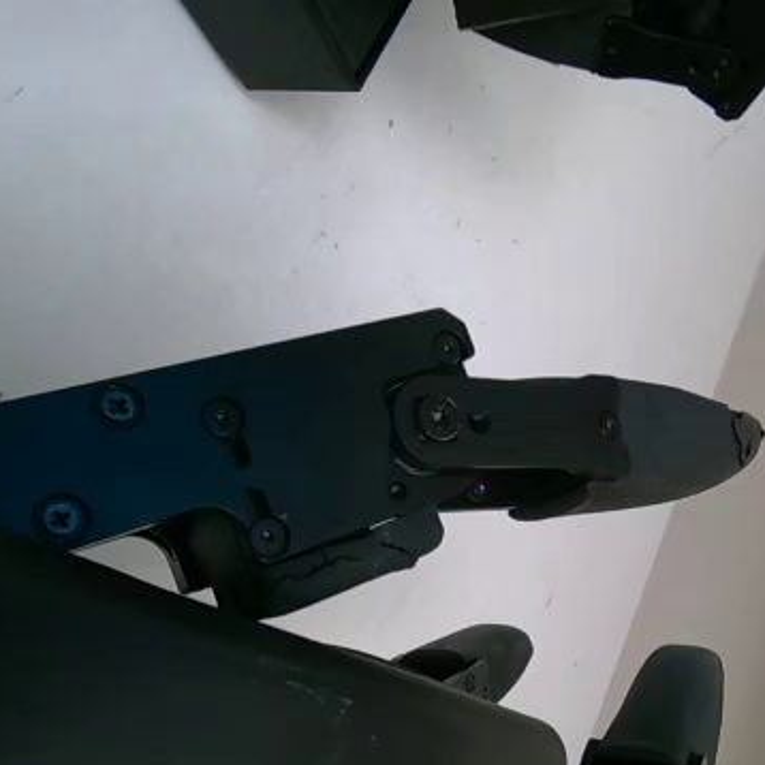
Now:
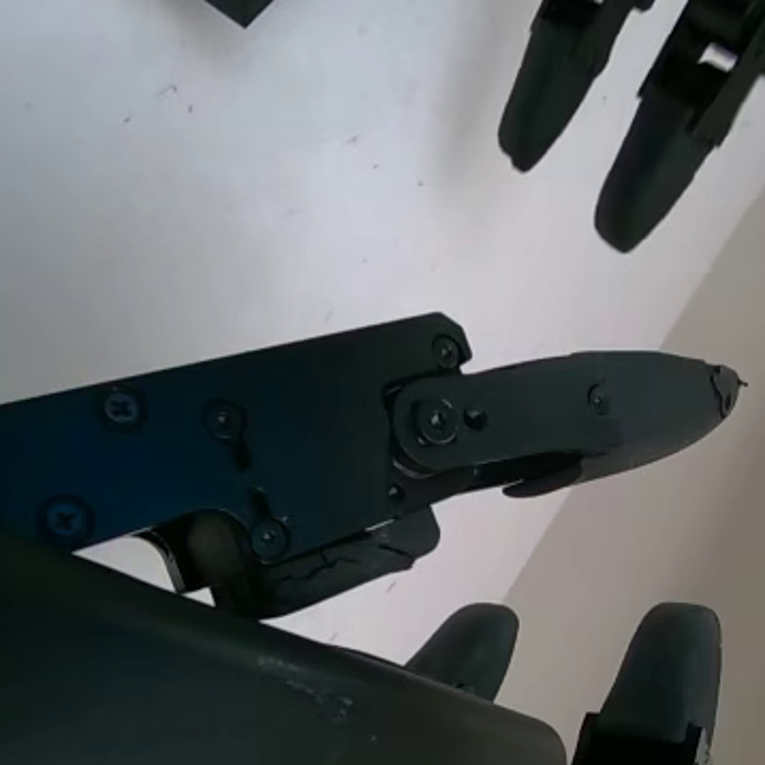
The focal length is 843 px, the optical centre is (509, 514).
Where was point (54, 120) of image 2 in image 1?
[237, 289]
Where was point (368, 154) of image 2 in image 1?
[465, 230]
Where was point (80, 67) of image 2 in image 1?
[248, 241]
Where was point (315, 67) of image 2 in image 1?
[413, 174]
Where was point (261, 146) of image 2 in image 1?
[384, 254]
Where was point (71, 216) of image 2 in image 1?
hidden
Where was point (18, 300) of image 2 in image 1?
hidden
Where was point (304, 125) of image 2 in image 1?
[413, 224]
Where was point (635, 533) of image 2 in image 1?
[755, 498]
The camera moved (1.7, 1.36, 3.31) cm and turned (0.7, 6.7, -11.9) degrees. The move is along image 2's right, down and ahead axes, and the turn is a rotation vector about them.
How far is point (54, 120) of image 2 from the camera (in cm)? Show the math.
Same point in image 1: (237, 289)
Lens distortion: small
Without the rotation = (237, 289) rotated by (-0.7, -6.7, 11.9) degrees = (180, 227)
Parallax in x = 180 - 54 = 126 px
Pixels from centre = 180 - 509 = -329 px
Depth = (focal length * move right - pixels from centre * move ahead) / parallax = (843 * 1.7 - (-329) * 3.31) / 126 = (1433.1 - (-1088.99)) / 126 = 2522.09 / 126 = 20.0 cm
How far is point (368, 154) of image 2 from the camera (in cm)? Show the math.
Same point in image 1: (465, 230)
Lens distortion: small
Without the rotation = (465, 230) rotated by (-0.7, -6.7, 11.9) degrees = (425, 226)
Parallax in y = 226 - 154 = 72 px
Pixels from centre = 226 - 514 = -288 px
Depth = (focal length * move down - pixels from centre * move ahead) / parallax = (843 * 1.36 - (-288) * 3.31) / 72 = (1146.48 - (-953.28)) / 72 = 2099.76 / 72 = 29.2 cm
